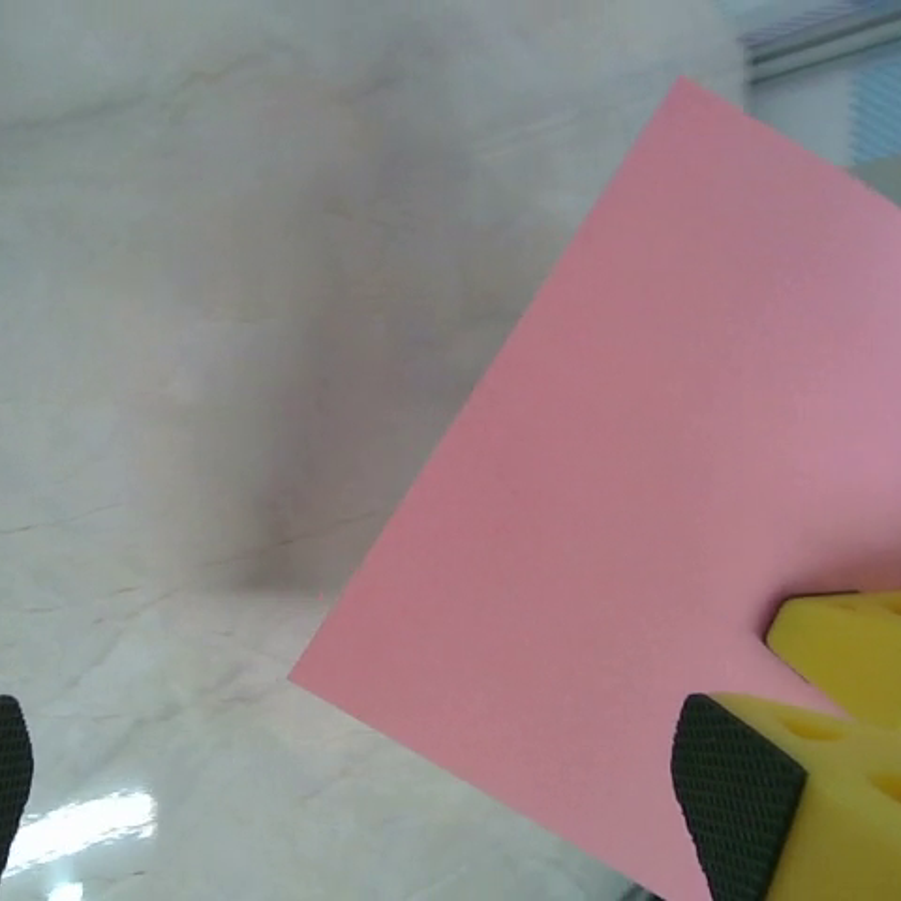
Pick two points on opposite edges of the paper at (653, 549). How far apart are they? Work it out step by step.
Physical size: about 18.4 cm
Edge pixels: (494, 795), (883, 199)
Size in pixels = sqrt((883 - 494)^2 + (795 - 199)^2) = 712 px
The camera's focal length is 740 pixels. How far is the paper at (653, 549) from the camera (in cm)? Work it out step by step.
Distance = focal length * physical size / size in pixels = 740 * 18.4 / 712 = 19.1 cm
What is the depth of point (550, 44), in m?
0.41
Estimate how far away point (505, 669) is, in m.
0.20
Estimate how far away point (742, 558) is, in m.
0.19
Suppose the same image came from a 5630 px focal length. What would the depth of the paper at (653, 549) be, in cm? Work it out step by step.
Distance = focal length * physical size / size in pixels = 5630 * 18.4 / 712 = 145.5 cm
